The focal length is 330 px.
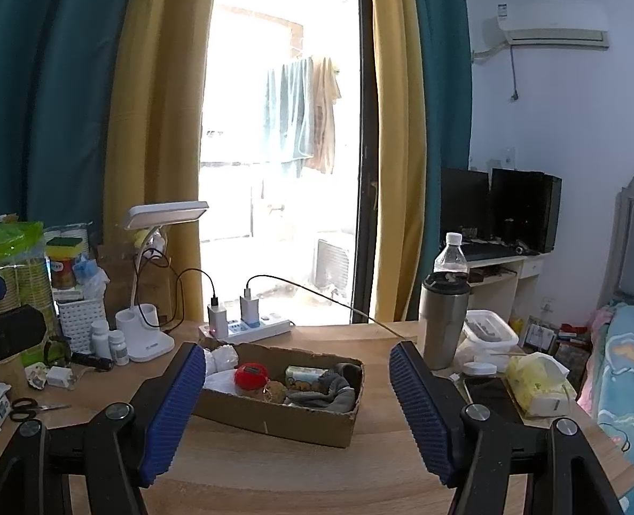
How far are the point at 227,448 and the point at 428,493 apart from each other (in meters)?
0.258

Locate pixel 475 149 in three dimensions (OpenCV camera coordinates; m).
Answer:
(1.136, -0.765, 2.067)

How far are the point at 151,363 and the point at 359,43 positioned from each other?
1499mm

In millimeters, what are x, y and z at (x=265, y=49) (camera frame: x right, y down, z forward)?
(-307, -1324, 1781)

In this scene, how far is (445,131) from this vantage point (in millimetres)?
1595

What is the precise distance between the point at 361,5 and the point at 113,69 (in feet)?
3.934

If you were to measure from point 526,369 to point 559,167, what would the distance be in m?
1.887

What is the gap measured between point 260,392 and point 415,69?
1.219m

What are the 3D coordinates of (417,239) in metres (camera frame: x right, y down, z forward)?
(0.399, -0.072, 1.257)

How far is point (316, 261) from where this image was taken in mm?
2131

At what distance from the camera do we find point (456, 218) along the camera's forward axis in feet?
5.653

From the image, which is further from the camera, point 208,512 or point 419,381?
point 208,512

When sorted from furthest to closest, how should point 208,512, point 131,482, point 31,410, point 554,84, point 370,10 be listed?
point 554,84 → point 370,10 → point 31,410 → point 208,512 → point 131,482

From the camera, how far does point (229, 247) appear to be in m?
2.253

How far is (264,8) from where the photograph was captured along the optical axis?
1.661m

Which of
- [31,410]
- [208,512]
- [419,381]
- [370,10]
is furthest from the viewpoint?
[370,10]

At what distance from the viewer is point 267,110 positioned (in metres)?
1.904

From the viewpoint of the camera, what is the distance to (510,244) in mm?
1651

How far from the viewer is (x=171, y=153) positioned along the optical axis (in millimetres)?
703

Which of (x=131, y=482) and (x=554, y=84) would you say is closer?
(x=131, y=482)

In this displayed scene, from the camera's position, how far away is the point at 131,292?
2.006ft

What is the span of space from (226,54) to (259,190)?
946 millimetres

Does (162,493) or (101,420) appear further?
(162,493)
